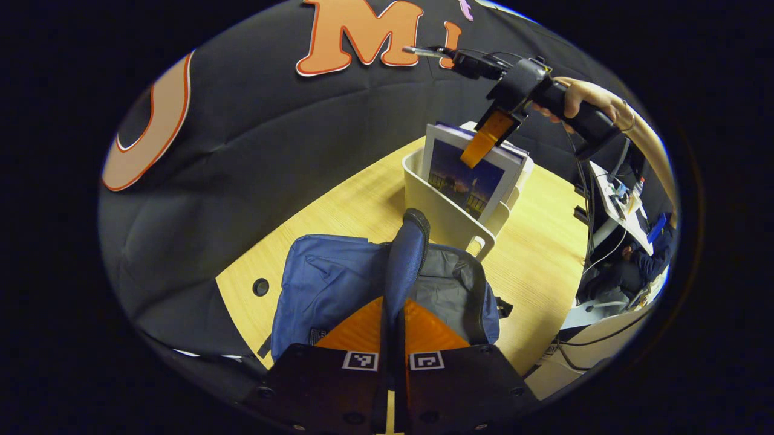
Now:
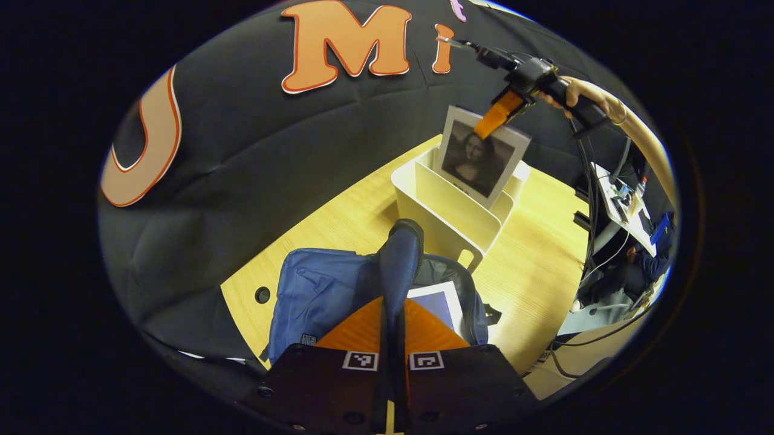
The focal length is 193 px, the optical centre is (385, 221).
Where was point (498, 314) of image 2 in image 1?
[509, 307]
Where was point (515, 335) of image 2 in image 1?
[520, 329]
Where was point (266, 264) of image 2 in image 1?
[265, 255]
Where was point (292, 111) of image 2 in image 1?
[303, 94]
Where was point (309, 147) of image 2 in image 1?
[316, 132]
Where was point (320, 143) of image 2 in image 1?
[327, 128]
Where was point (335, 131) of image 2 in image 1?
[344, 117]
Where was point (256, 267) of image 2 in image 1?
[253, 258]
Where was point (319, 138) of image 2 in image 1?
[327, 122]
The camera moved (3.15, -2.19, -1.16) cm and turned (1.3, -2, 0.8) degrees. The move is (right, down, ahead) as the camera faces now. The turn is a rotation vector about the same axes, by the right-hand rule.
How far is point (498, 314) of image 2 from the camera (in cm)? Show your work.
Same point in image 1: (509, 307)
Lens distortion: too large to triangulate
Estimated depth ≈ 30.7 cm
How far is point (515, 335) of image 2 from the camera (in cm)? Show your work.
Same point in image 1: (520, 329)
Lens distortion: too large to triangulate
Estimated depth ≈ 27.6 cm
